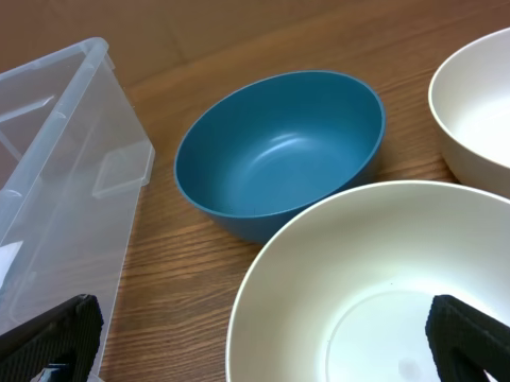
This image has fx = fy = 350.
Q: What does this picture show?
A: It shows a blue bowl, two off-white bowls and a clear plastic container on a brown wooden surface, with black gripper tips at the lower edges.
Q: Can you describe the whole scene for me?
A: Several empty-looking bowls sit on a brown wood-grain surface, with a blue one near the middle and cream-white ones in front of it and off to the right. A clear plastic container stands on the left. The dark tips of a gripper poke in at the bottom left and bottom right.
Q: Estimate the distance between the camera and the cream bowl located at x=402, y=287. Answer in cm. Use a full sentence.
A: From the lens, the cream bowl located at x=402, y=287 is about 21.4cm away.
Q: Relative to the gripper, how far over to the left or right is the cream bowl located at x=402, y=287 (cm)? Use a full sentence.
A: Centering the tool tip on the cream bowl located at x=402, y=287 calls for a sideways translation of 8.8cm right.
